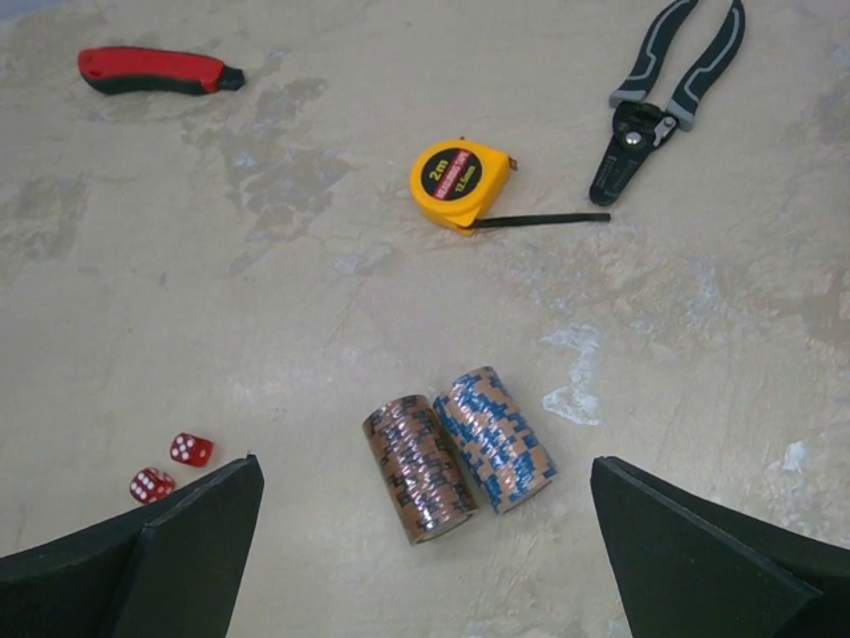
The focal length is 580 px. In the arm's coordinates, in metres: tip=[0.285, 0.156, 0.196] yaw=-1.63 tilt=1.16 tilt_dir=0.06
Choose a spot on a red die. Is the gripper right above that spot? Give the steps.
Red die: pixel (191, 451)
Where the gripper would land: (516, 524)
Gap right in the picture ≈ -0.191 m
Gap up in the picture ≈ 0.045 m
Picture right, in the arm's axes = (cos(yaw), sin(yaw)) = (cos(-1.63), sin(-1.63)) = (-0.059, -0.998)
Picture up, in the arm's axes = (-sin(yaw), cos(yaw)) = (0.998, -0.059)
Move = gap right × picture right + gap up × picture up = -0.191 × (-0.059, -0.998) + 0.045 × (0.998, -0.059) = (0.056, 0.188) m
Goal = tip + move = (0.285, 0.156) + (0.056, 0.188) = (0.341, 0.344) m
Distance to move = √(0.056² + 0.188²) = 0.196 m
Lined up (within 0.02 m)? 0.196 ≥ 0.02, so no
